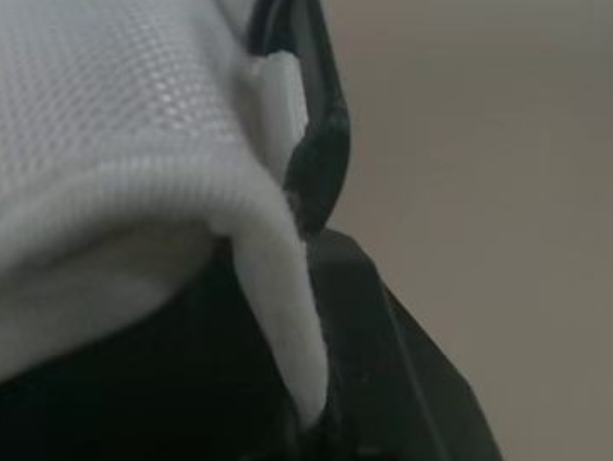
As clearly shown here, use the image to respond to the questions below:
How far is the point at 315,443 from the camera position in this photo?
61 millimetres

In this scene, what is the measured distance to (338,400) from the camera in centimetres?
6.0

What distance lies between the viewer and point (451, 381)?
0.06 metres

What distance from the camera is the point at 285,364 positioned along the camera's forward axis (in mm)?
61

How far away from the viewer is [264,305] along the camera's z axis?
0.06m

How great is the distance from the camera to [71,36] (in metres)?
0.07

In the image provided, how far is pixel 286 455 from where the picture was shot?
58mm
